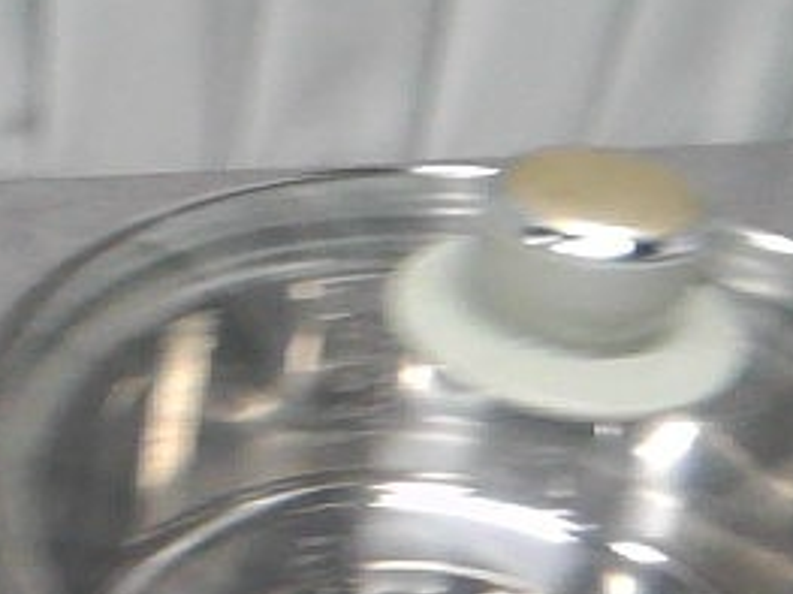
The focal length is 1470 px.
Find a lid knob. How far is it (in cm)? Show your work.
Position in the image: (592, 233)
Edges: (484, 222), (695, 275)
Span in pixels = sqrt((695 - 484)^2 + (275 - 222)^2) = 218 px
Real span: about 4.0 cm
Distance = focal length * real span / span in pixels = 1470 * 4.0 / 218 = 27.0 cm
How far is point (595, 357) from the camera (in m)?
0.278
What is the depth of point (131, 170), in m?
0.690
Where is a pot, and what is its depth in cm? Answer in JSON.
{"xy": [378, 514], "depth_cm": 41.2}
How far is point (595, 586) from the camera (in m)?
0.402
